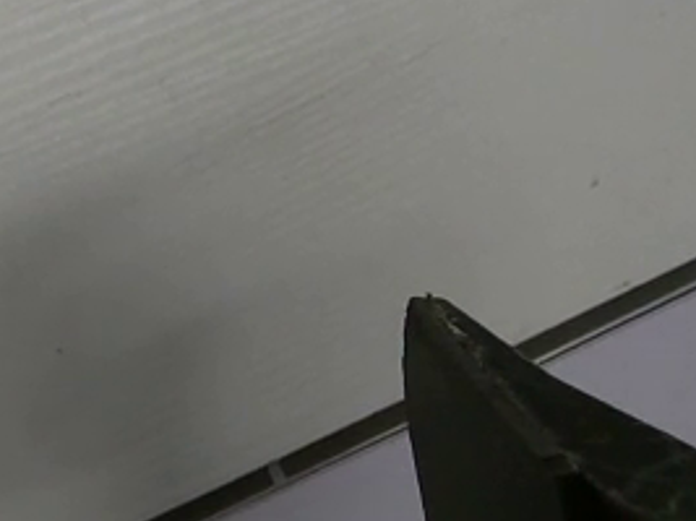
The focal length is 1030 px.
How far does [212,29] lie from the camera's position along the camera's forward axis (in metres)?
0.256

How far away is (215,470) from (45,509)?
4.9 centimetres

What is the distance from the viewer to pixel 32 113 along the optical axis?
0.249m

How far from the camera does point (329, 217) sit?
281mm

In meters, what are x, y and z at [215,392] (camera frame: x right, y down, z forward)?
(-0.038, 0.037, 0.288)

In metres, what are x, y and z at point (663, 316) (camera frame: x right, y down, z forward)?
(0.092, 0.016, 0.320)

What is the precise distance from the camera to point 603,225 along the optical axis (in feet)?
1.008

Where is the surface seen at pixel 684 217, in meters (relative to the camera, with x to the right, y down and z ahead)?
(0.097, -0.013, 0.314)

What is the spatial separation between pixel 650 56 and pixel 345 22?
0.293 ft

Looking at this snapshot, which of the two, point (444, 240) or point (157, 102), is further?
point (444, 240)

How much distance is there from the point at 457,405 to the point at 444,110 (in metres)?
0.173

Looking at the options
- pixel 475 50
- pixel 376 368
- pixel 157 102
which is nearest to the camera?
pixel 157 102

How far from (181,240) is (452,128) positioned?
80mm

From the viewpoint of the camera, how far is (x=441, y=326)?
0.130 metres

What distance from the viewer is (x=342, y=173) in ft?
0.914

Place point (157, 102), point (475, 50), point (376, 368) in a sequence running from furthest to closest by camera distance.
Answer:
point (376, 368) → point (475, 50) → point (157, 102)

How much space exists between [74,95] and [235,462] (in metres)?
0.116

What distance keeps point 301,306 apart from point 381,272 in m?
0.025

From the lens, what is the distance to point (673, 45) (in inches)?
11.66

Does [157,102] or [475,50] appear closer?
[157,102]

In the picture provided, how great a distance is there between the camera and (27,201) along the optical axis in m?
0.255

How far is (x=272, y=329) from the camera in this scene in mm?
287
